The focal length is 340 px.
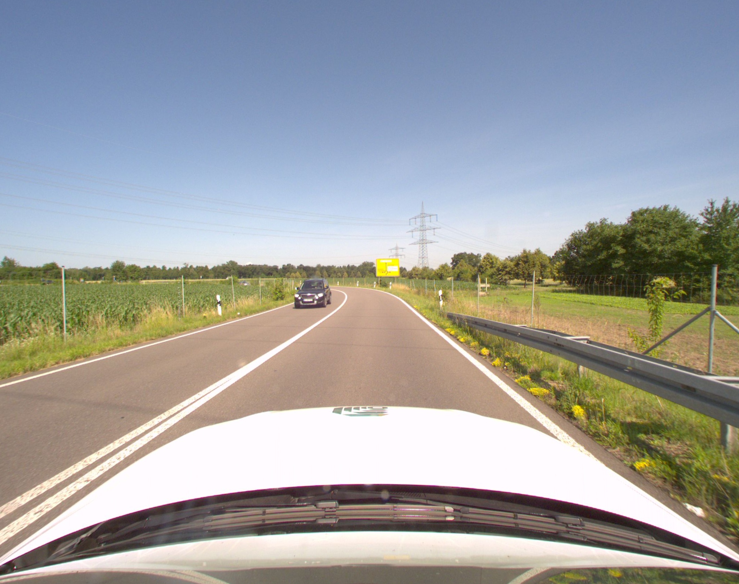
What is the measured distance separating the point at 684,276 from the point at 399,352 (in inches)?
1426

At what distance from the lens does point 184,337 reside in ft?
31.0

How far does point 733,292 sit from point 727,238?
4686 millimetres

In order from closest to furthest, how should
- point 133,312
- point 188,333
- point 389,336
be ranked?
1. point 389,336
2. point 188,333
3. point 133,312

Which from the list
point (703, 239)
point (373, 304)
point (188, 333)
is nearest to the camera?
point (188, 333)

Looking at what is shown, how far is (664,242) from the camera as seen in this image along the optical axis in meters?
37.7

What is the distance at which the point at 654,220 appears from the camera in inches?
1356

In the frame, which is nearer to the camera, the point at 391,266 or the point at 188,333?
the point at 188,333

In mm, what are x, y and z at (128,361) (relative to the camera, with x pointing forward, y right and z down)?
(6637, -4851, 1367)

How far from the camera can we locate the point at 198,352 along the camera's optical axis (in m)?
7.23

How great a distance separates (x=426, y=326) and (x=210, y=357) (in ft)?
20.5

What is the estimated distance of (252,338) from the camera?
8966 mm

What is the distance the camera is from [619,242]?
3581 cm

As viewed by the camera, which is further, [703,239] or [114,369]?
[703,239]

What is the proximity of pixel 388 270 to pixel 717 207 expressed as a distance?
3370 cm

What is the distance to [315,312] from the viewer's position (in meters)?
16.0

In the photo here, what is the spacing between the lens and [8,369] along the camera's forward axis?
18.7 ft

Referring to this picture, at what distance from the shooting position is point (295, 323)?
12.0 m

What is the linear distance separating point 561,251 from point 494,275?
29.3 metres

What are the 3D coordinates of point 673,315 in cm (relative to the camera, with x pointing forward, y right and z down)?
(2196, 1881, 141)

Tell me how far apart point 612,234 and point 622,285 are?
5.70m

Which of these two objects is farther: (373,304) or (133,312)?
(373,304)

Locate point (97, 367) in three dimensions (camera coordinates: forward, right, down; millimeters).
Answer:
(6200, -5112, 1391)
